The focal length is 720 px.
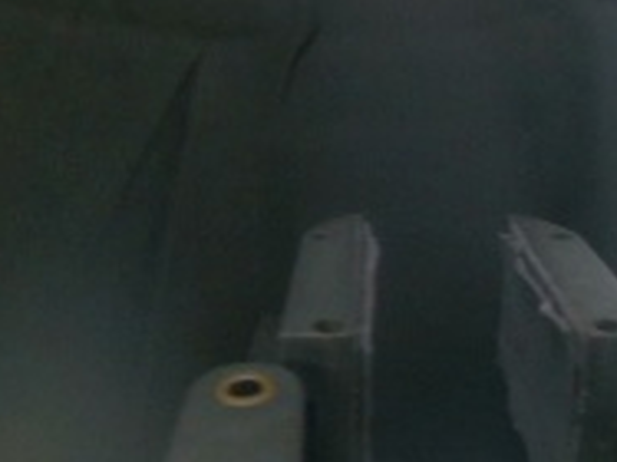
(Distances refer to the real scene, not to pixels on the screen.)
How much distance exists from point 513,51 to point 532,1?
0.018m

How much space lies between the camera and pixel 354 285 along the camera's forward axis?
85mm

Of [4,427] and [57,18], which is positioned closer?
[4,427]

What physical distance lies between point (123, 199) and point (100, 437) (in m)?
0.055

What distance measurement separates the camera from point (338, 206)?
0.520 ft

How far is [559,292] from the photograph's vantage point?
81 millimetres

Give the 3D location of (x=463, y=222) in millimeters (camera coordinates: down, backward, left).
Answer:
(-2, -153, -34)

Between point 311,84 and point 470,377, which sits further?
point 311,84

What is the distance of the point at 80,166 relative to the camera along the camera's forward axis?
6.69 inches

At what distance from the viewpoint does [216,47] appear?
18.0 centimetres

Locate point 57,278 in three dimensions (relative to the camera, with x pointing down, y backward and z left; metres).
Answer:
(0.010, -0.156, 0.052)

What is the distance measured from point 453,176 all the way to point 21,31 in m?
0.115

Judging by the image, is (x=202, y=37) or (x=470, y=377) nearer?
(x=470, y=377)

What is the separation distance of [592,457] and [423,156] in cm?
9.6

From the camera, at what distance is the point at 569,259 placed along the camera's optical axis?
8.8cm

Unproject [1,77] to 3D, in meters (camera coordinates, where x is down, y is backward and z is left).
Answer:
(-0.038, -0.182, 0.074)

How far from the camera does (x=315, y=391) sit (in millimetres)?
75

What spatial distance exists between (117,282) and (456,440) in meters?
0.077

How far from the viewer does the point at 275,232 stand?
0.159m

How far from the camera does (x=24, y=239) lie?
0.163 metres
